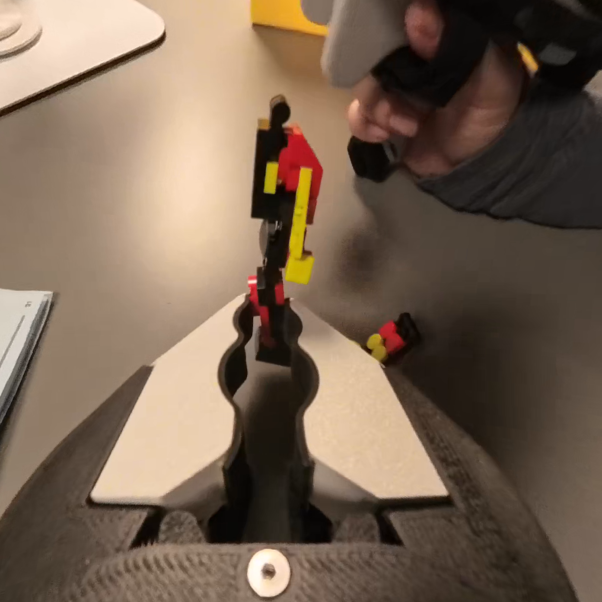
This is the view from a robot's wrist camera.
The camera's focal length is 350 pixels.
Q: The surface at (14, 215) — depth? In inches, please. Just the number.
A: 7.1
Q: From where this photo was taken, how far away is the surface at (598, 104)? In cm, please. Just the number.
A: 20.6
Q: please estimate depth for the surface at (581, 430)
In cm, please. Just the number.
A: 17.5
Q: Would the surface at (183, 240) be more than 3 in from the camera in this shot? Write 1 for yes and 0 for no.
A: 1
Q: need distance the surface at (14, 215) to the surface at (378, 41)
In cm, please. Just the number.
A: 19.6
